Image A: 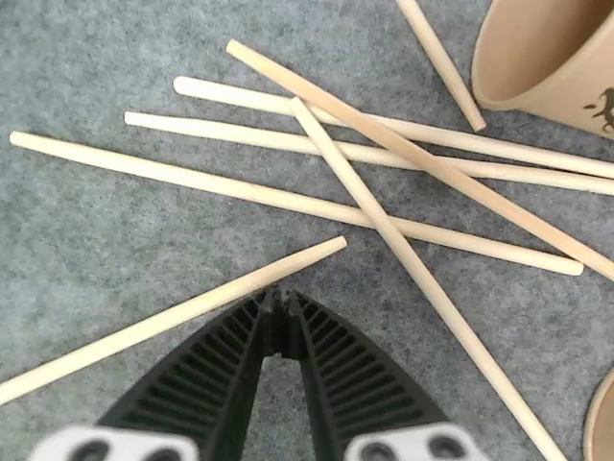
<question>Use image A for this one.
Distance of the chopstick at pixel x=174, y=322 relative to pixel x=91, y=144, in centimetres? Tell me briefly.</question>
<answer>Roughly 6.6 centimetres in a straight line.</answer>
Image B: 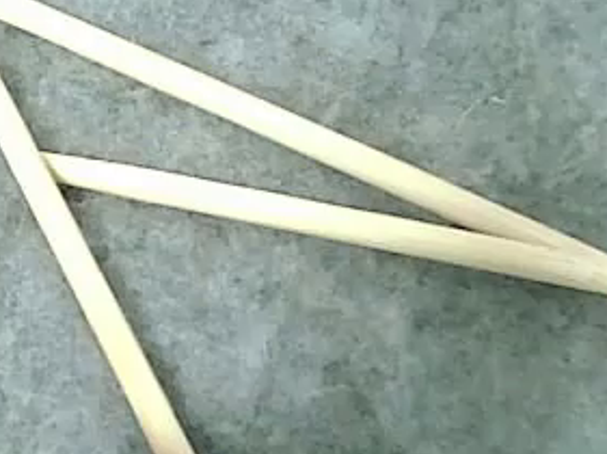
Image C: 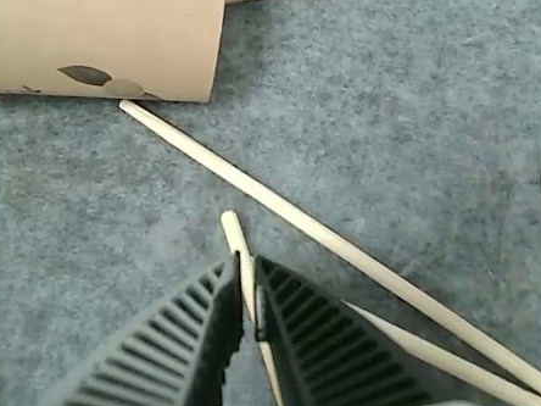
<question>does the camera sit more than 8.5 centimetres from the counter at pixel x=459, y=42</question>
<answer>yes</answer>
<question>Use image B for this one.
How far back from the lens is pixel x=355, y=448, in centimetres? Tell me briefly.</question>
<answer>Looks like 13.4 centimetres.</answer>
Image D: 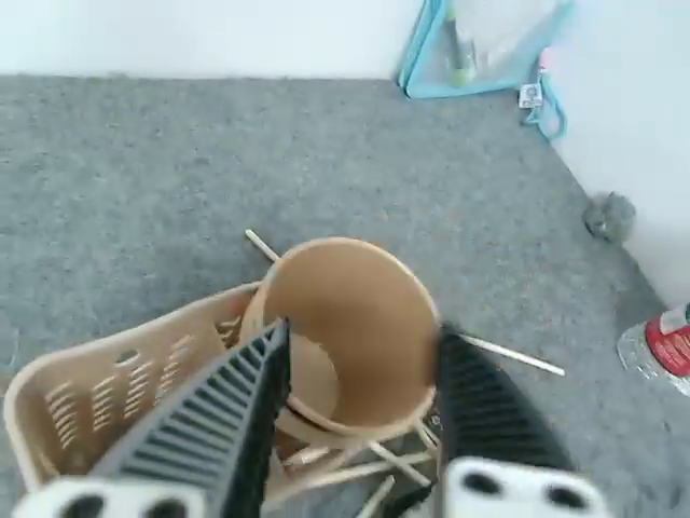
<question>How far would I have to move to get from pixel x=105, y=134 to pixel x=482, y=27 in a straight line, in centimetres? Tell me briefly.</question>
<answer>About 42.7 centimetres apart.</answer>
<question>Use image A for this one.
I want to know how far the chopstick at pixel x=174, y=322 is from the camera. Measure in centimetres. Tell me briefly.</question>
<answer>I'd say 13.9 centimetres.</answer>
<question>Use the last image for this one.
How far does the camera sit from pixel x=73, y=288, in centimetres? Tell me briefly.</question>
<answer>Its depth is about 33.0 centimetres.</answer>
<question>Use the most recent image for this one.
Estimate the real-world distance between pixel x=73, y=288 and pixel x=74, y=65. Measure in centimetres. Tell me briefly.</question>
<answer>21.9 centimetres or so.</answer>
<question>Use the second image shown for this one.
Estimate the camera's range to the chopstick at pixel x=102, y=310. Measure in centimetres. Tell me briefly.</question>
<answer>Looks like 13.2 centimetres.</answer>
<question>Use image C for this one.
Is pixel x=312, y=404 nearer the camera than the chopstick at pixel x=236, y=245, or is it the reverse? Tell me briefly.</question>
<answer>Pixel x=312, y=404 is the nearer one.</answer>
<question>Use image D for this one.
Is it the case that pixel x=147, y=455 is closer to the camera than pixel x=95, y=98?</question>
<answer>yes</answer>
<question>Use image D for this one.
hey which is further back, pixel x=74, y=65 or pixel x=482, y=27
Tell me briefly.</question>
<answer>Probably pixel x=482, y=27.</answer>
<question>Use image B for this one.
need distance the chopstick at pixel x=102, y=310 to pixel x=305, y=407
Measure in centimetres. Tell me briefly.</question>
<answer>Best guess: 3.1 centimetres.</answer>
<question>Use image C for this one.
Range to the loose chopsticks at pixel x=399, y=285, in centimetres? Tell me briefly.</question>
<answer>15.3 centimetres.</answer>
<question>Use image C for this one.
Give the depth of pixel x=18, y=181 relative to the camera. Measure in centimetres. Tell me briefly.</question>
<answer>Close to 16.0 centimetres.</answer>
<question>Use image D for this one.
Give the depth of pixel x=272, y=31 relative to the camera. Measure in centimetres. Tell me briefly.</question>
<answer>Around 48.2 centimetres.</answer>
